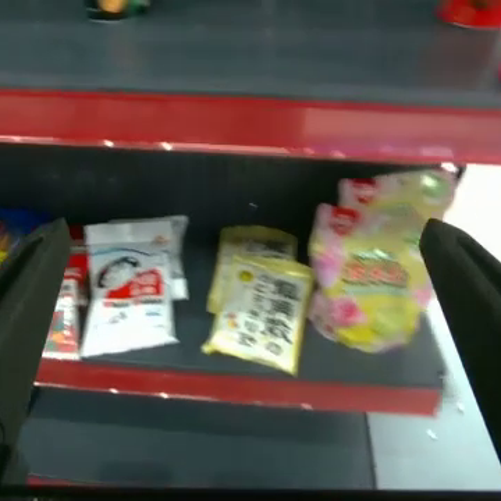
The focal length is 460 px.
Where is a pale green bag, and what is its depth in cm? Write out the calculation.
Location: (377, 280)
Edge pixels: (353, 348), (390, 174)
Span in pixels = √((390 − 353)² + (348 − 174)²) = 178 px
Actual span ≈ 25.4 cm
Distance from the camera = focal length × actual span / span in pixels = 460 × 25.4 / 178 = 65.6 cm
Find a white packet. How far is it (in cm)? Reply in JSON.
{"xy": [132, 285], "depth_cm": 71.0}
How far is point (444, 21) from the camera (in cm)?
44.8
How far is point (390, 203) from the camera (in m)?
0.626
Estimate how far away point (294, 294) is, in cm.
71.7
